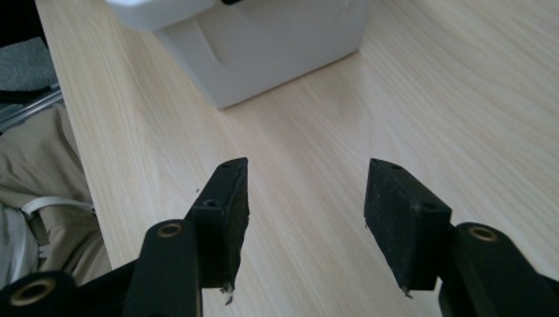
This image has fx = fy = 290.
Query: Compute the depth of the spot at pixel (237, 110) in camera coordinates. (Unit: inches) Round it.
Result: 11 in.
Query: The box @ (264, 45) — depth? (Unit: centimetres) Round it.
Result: 22 cm.
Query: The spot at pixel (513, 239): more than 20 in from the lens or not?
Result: No.
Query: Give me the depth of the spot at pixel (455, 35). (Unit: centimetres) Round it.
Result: 27 cm.
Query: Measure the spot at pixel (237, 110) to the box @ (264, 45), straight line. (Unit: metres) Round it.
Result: 0.07 m.
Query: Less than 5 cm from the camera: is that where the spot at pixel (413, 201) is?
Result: No.
